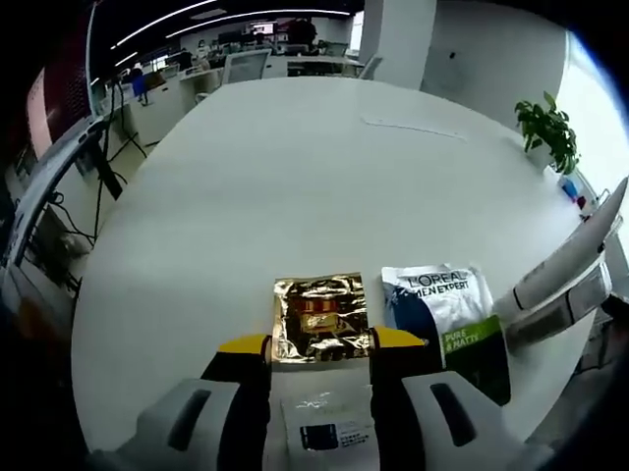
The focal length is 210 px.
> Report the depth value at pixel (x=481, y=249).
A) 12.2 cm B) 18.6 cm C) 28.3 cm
B
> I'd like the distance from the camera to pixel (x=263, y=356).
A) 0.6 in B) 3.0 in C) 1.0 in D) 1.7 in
B
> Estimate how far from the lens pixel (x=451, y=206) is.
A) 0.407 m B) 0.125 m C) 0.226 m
C
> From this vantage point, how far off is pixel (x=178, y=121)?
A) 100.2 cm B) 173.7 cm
B
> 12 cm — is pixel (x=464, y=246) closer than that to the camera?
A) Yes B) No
B
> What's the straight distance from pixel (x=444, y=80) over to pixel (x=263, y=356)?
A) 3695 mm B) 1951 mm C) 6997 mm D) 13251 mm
A
